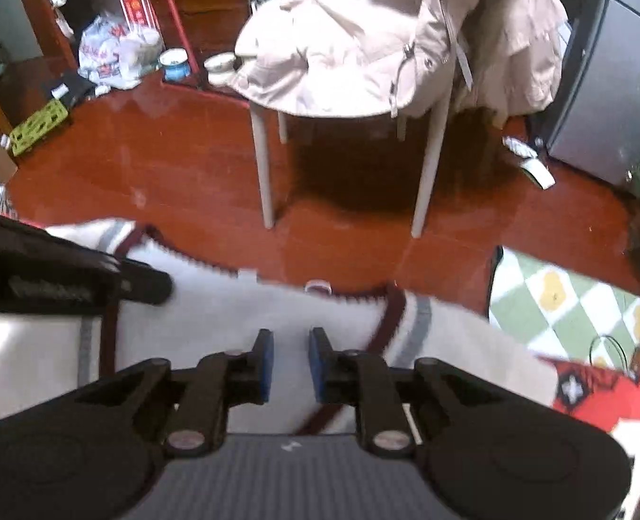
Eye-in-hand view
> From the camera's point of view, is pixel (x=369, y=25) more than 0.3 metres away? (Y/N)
Y
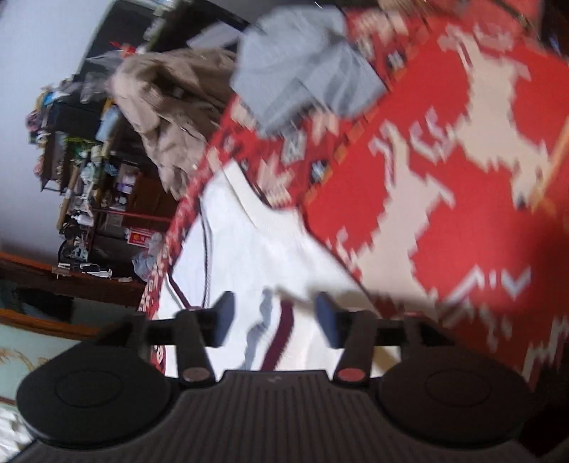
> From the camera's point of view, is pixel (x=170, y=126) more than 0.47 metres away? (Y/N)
Y
